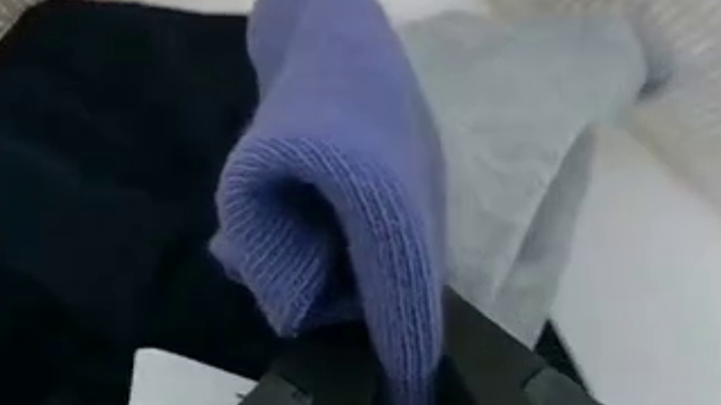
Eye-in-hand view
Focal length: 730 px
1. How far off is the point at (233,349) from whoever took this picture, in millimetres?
166 mm or so.
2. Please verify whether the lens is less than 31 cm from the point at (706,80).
Yes.
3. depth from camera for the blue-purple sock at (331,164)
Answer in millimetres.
Looks like 80 mm.
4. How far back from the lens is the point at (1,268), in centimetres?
About 16 cm from the camera.
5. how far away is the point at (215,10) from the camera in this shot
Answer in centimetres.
About 24 cm.
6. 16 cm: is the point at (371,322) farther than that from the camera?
No.
